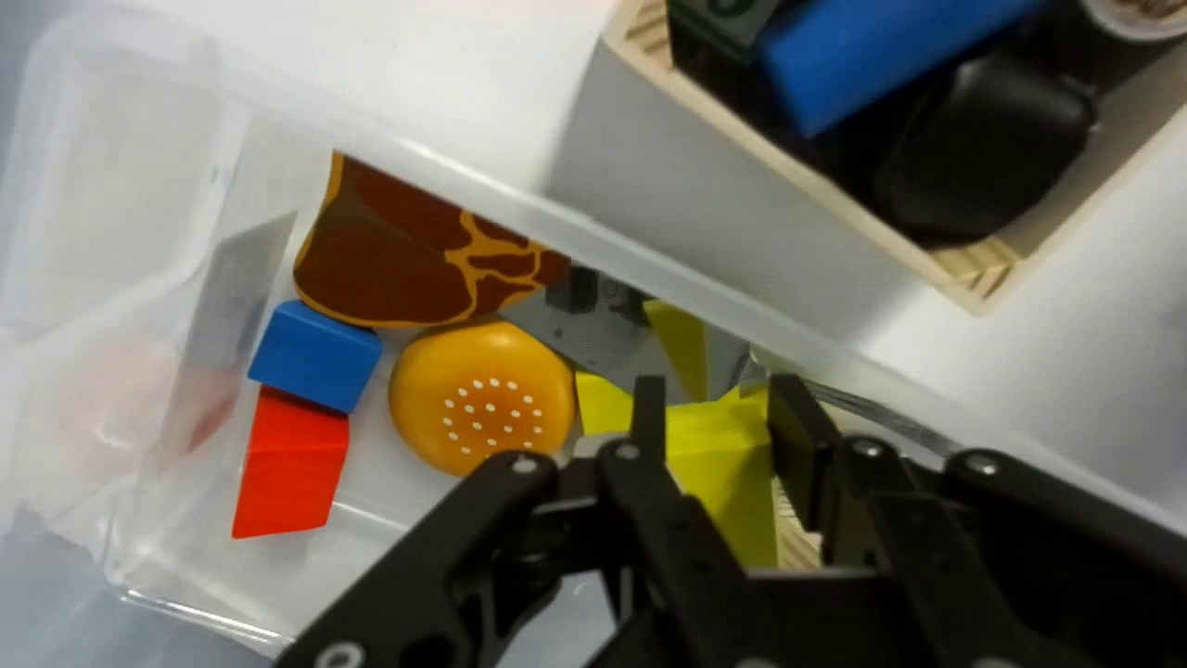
Is the yellow block at (727, 463) the wrong answer to 'which is more to the left in this image, the yellow block at (727, 463) or the red block at (293, 463)?' Answer: Yes.
For someone opposite the camera, to bring the red block at (293, 463) closer to the yellow block at (727, 463), should I say move it to your right or left? Answer: Left.
Treating the image as a 2D array with row 0 at the bottom, is the yellow block at (727, 463) in a higher-numbered row than the blue block at (316, 358)? Answer: No.
If you pan a magnifier upward starting at the photo's bottom edge, which of the yellow block at (727, 463) or the blue block at (316, 358) does it pass over first? Answer: The yellow block.
